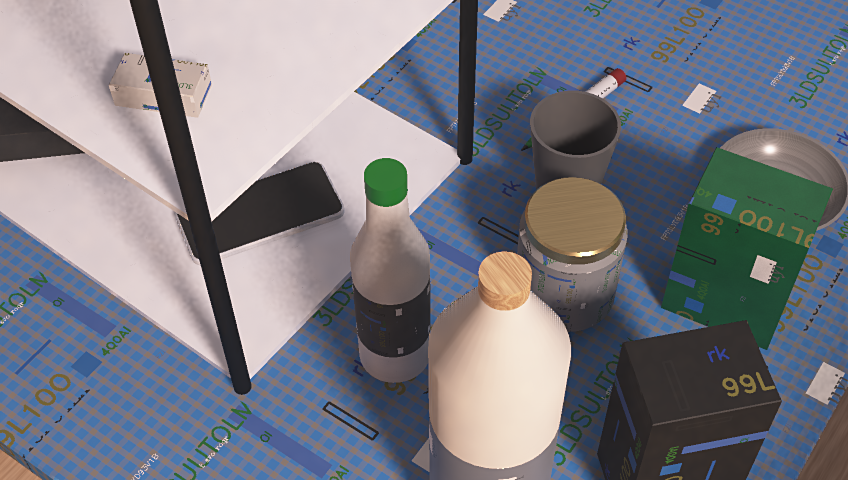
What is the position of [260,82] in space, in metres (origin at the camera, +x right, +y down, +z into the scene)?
(-0.122, -0.117, 0.899)

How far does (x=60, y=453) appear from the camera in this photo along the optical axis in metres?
0.96

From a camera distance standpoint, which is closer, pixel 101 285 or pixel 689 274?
pixel 689 274

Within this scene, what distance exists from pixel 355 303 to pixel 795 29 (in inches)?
23.44

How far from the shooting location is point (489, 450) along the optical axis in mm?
760

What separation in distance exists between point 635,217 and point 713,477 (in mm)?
297

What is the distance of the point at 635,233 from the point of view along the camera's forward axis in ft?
3.57

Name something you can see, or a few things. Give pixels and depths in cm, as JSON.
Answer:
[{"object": "box", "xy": [743, 244], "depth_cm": 92.8}]

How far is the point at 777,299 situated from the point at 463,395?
0.35 meters

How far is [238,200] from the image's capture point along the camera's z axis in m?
1.09

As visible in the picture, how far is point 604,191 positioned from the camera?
0.97 meters

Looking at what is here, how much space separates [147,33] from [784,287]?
535 millimetres

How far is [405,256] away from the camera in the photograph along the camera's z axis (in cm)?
87.5

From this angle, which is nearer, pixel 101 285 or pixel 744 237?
pixel 744 237

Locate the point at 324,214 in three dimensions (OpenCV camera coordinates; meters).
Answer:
(-0.089, -0.023, 1.084)

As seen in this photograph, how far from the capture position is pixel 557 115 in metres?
1.08

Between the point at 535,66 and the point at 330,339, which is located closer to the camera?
the point at 330,339

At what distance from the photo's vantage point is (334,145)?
1144mm
